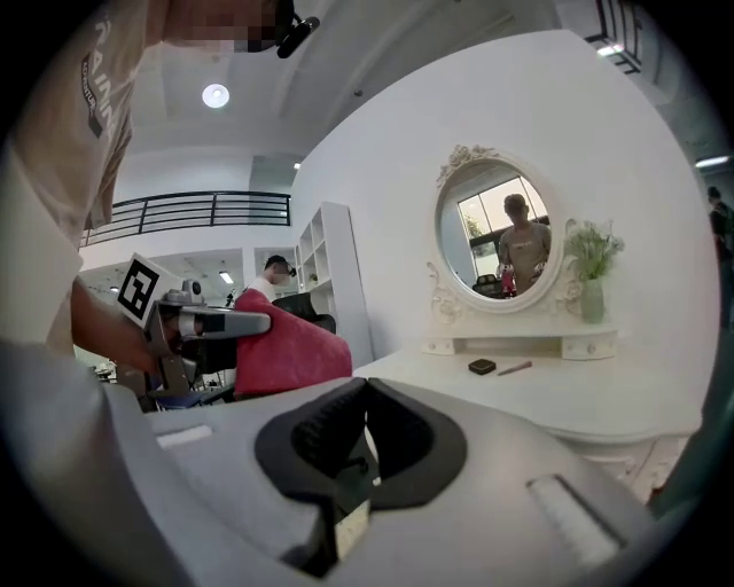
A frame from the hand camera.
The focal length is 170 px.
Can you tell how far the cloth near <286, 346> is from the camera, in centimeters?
19.6 centimeters.
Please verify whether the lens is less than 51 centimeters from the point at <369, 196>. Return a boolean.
False
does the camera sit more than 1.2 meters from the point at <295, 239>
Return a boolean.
True
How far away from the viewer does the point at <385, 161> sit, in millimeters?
1028 millimeters.
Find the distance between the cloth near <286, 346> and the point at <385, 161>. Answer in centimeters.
128.9 centimeters.
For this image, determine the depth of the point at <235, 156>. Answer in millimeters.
2866 millimeters.
